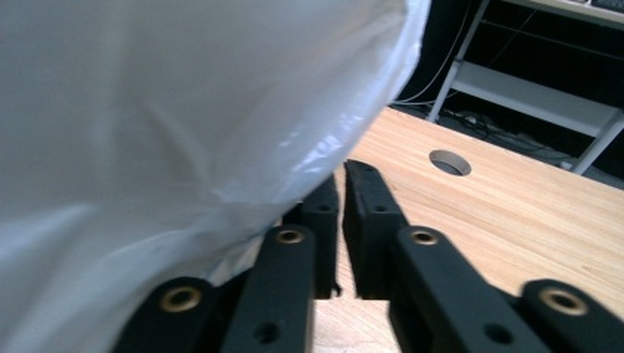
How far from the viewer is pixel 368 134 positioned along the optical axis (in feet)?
1.29

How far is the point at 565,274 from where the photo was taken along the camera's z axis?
0.27 metres

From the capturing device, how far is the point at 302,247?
0.225 ft

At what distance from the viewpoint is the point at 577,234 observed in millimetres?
312

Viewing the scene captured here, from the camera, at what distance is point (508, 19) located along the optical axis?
1.43 meters

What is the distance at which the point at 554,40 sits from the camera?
54.77 inches

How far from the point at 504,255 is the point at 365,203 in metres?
0.26

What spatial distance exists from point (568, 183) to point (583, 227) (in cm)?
8.0

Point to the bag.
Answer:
(168, 111)

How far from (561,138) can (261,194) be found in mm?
2107

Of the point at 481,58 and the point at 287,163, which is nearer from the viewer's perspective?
the point at 287,163

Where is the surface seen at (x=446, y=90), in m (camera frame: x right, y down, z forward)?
(0.684, -0.435, 1.613)

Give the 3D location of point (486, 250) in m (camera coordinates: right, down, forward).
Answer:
(0.152, 0.065, 0.277)

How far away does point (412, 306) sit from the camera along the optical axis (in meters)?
0.07

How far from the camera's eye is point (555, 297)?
0.06m

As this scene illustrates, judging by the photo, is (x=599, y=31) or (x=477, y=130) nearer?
(x=599, y=31)

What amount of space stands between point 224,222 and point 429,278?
0.176ft
